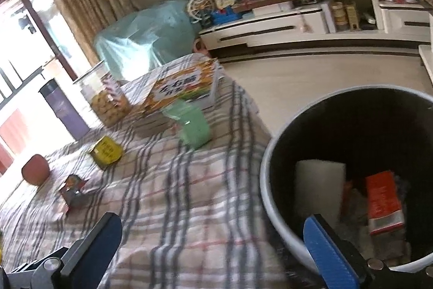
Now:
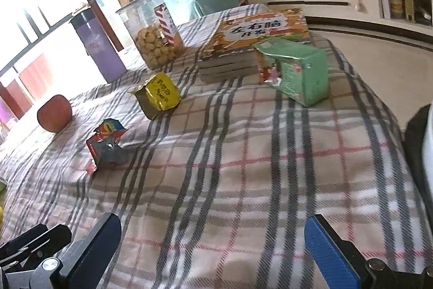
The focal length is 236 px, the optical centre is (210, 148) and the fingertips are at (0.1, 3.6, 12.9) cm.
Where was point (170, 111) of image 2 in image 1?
[115, 164]
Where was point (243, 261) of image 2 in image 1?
[142, 251]
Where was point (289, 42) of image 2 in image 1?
[183, 103]
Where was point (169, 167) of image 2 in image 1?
[112, 203]
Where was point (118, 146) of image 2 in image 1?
[82, 192]
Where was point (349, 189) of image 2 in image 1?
[212, 203]
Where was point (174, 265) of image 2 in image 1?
[112, 260]
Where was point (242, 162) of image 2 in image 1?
[150, 194]
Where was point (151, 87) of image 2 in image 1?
[99, 147]
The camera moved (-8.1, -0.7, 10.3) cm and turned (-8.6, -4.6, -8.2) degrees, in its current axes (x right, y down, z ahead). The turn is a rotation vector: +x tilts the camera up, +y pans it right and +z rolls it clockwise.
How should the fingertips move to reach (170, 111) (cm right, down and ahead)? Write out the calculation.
Match in image 1: (115, 164)
Lens distortion: too large to triangulate
Depth by eye ~ 29.0 cm
Right of the camera ~ -5.0 cm
Down from the camera ~ -4.7 cm
Offset = (right, down, depth) - fingertips = (-5.0, -4.7, 29.0) - (0.1, 3.6, 12.9) = (-5.1, -8.3, 16.1) cm
Between the fingers? no
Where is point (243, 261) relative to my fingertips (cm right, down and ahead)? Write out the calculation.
Match in image 1: (142, 251)
Lens distortion: too large to triangulate
Depth by eye ~ 13.0 cm
Right of the camera ~ 2.0 cm
Down from the camera ~ 6.8 cm
Offset = (right, down, depth) - fingertips = (2.0, 6.8, 13.0) - (0.1, 3.6, 12.9) = (1.9, 3.2, 0.1) cm
Between the fingers? no
